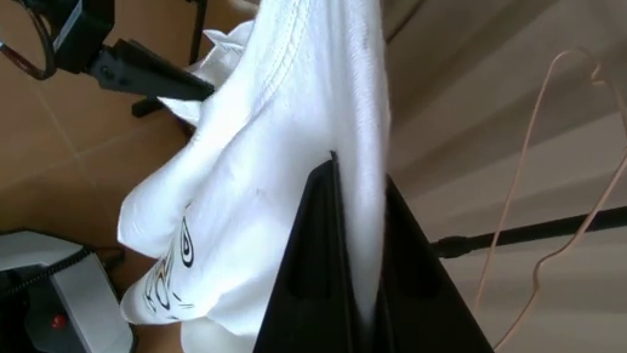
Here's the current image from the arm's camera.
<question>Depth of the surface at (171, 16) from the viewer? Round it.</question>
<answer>136 cm</answer>
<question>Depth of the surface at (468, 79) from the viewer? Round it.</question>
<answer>87 cm</answer>
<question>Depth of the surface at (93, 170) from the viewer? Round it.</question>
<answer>114 cm</answer>
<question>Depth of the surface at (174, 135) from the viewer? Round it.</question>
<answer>126 cm</answer>
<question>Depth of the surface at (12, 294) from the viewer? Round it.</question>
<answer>83 cm</answer>
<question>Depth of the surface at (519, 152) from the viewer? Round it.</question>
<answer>88 cm</answer>
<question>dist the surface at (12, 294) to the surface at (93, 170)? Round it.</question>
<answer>42 cm</answer>
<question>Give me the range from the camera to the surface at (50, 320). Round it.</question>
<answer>85 cm</answer>
